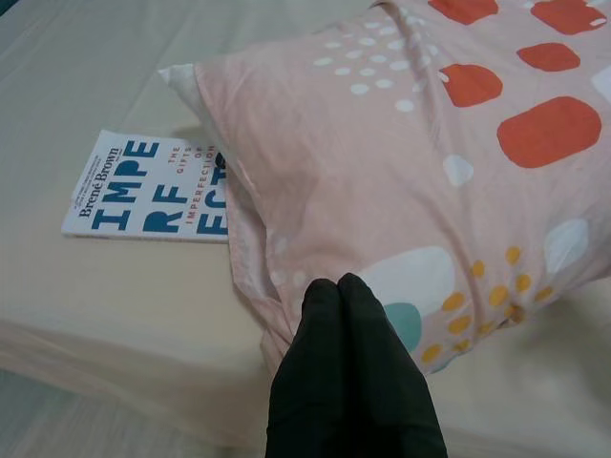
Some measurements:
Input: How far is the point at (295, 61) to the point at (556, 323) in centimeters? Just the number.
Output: 33.0
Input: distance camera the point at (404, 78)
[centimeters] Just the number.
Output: 30.6
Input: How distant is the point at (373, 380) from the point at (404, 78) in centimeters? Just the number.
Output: 28.7
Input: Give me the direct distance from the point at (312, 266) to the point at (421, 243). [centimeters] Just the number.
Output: 7.6
